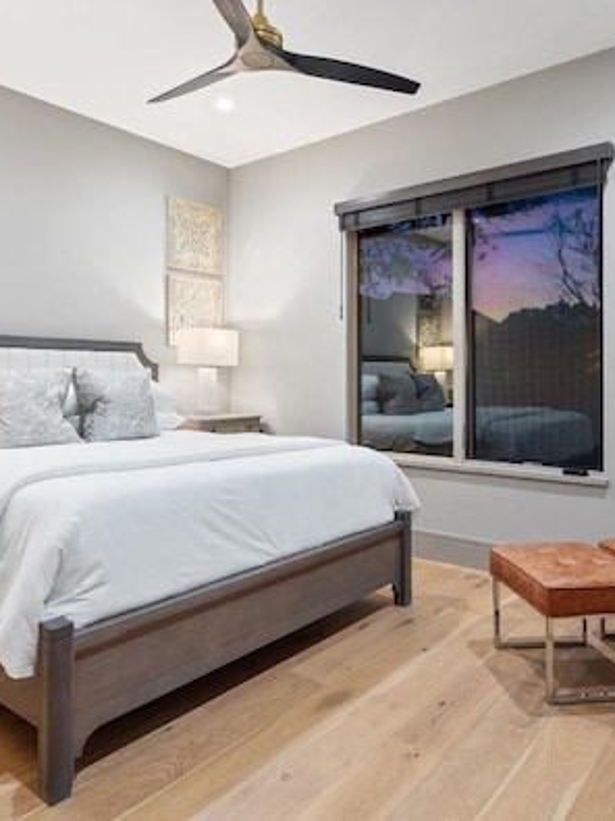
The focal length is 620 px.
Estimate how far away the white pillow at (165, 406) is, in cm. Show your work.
Endpoints: (156, 382), (165, 431)
True size ≈ 31.3 cm
Size in pixels = √((165 − 156)² + (431 − 382)²) = 50 px
Distance from the camera = focal length × true size / size in pixels = 620 × 31.3 / 50 = 388.1 cm
